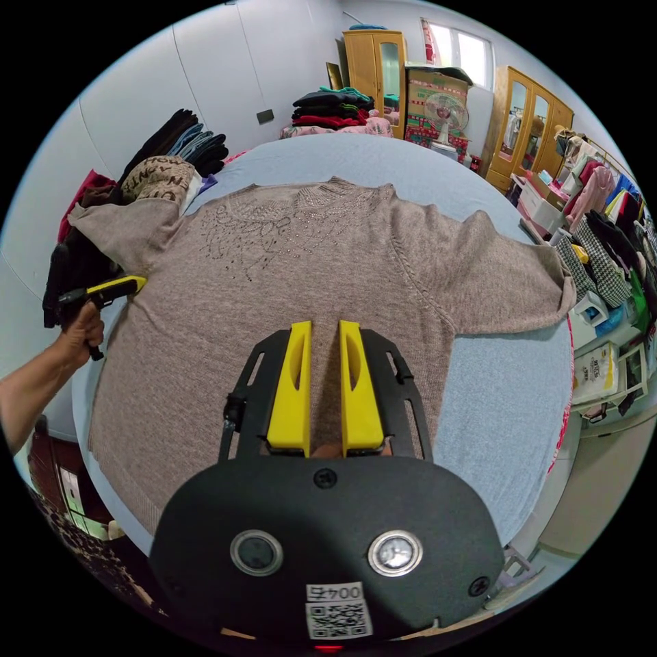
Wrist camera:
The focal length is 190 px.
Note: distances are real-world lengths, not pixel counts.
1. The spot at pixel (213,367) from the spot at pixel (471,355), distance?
Approximately 229 mm
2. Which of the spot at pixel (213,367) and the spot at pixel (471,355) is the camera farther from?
The spot at pixel (213,367)
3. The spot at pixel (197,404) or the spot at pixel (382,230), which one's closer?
The spot at pixel (197,404)
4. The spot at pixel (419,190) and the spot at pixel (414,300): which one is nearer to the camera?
The spot at pixel (414,300)
